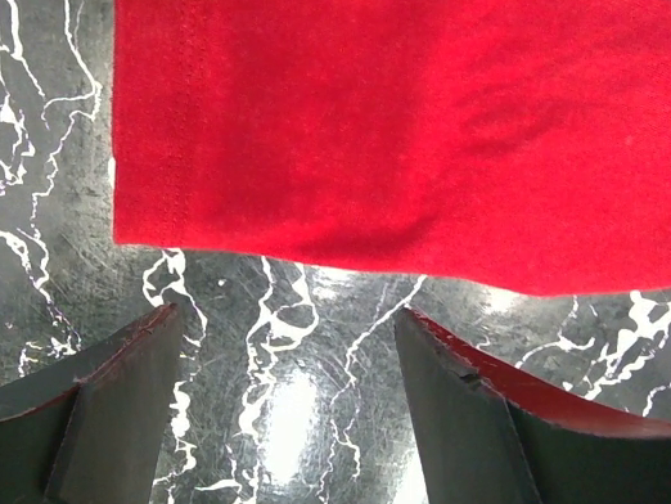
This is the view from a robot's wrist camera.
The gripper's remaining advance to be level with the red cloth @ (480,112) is 6.4 cm.
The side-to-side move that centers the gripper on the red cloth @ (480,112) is 6.4 cm right.
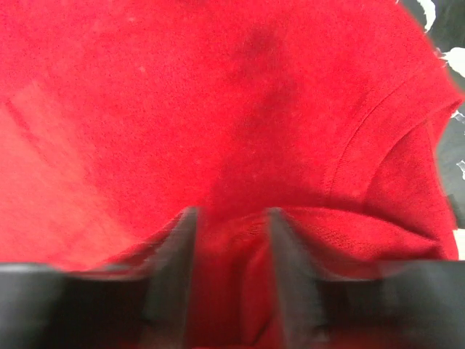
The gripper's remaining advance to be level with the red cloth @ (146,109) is 5.8 cm.
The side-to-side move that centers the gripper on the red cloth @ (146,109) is 5.1 cm left.
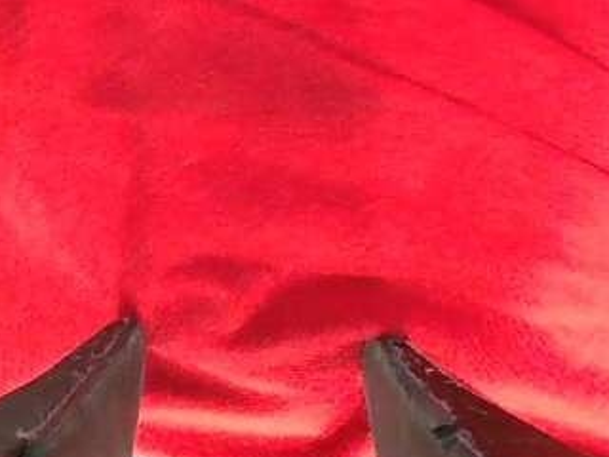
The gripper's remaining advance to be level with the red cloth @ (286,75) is 1.5 cm.
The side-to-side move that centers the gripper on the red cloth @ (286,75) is 0.6 cm right.
